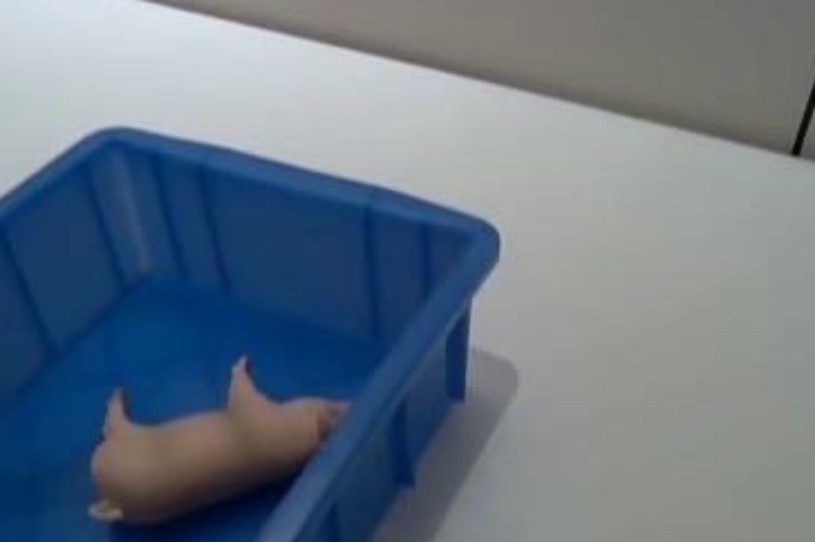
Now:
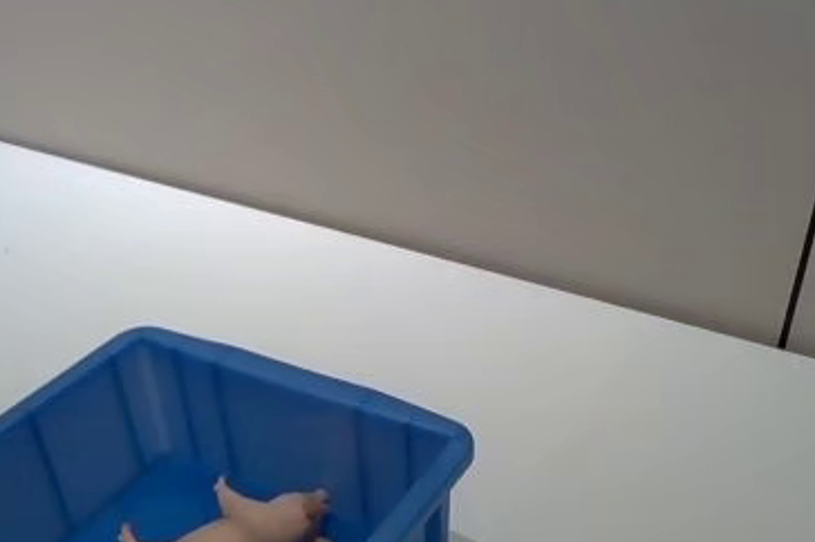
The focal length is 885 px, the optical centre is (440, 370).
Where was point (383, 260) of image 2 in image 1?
[364, 71]
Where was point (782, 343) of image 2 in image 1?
[796, 150]
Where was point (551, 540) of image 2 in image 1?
[572, 353]
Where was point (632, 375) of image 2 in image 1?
[642, 185]
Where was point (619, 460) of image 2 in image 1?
[635, 271]
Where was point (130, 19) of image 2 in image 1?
out of view
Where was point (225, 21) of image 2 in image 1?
out of view
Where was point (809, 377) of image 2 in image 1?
out of view
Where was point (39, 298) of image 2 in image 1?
out of view
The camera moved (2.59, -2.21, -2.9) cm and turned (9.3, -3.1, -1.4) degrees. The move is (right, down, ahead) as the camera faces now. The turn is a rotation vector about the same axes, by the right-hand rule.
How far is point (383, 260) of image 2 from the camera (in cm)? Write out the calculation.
In image 1: (364, 71)
Lens distortion: small
Without the rotation = (364, 71) rotated by (-9.3, 3.1, 1.4) degrees = (420, 224)
Shift in x = 420 - 383 = 37 px
Pixels from centre = 420 - 440 = -20 px
Depth = (focal length * move right - pixels from centre * move ahead) / shift = (885 * 2.59 - (-20) * (-2.9)) / 37 = (2292.15 - 58) / 37 = 2234.15 / 37 = 60.4 cm
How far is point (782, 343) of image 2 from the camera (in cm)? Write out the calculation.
In image 1: (796, 150)
Lens distortion: small
Without the rotation = (796, 150) rotated by (-9.3, 3.1, 1.4) degrees = (846, 304)
Shift in x = 846 - 782 = 64 px
Pixels from centre = 846 - 440 = 406 px
Depth = (focal length * move right - pixels from centre * move ahead) / shift = (885 * 2.59 - 406 * (-2.9)) / 64 = (2292.15 - (-1177.4)) / 64 = 3469.55 / 64 = 54.2 cm
